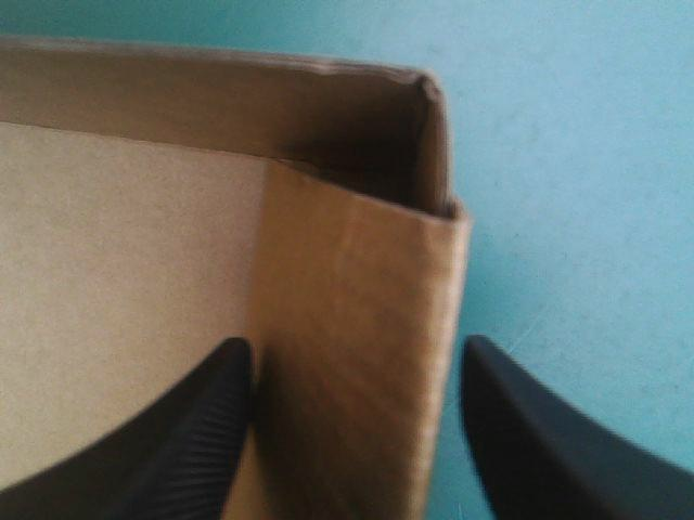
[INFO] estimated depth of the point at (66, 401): 7.1 inches
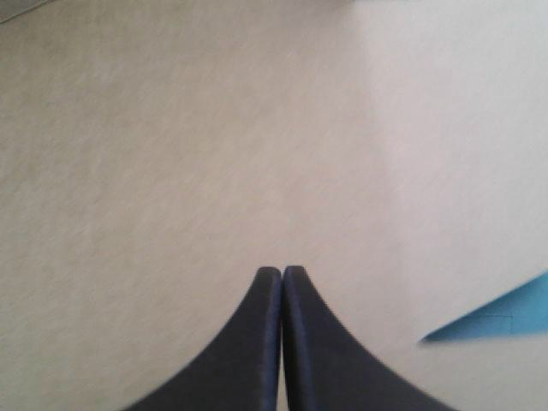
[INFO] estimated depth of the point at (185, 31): 13.4 inches
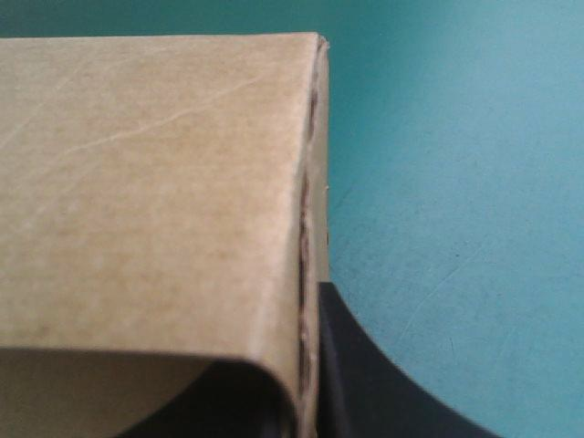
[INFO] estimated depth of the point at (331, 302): 4.2 inches
